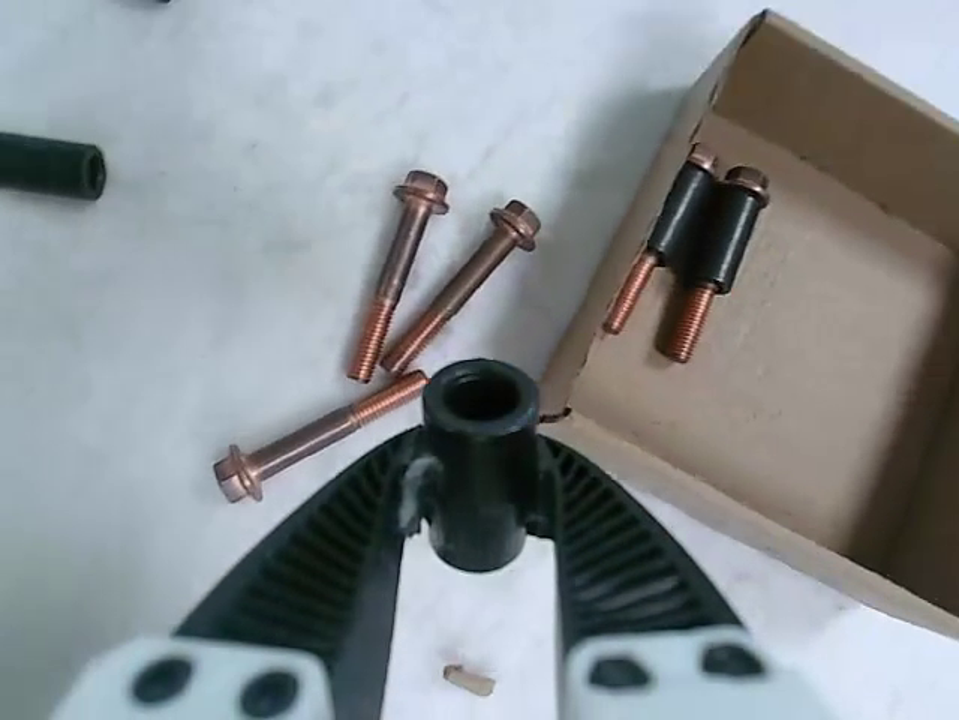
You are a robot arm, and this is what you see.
Question: For the black sleeve and the cardboard box, whose distance to the camera is larger?
Answer: The cardboard box.

Question: Grasp planning: width of the black sleeve?
Answer: Approx. 0.023m.

Question: If you measured the black sleeve with a tape, what would you get along its longest side?
Answer: Approx. 0.041m.

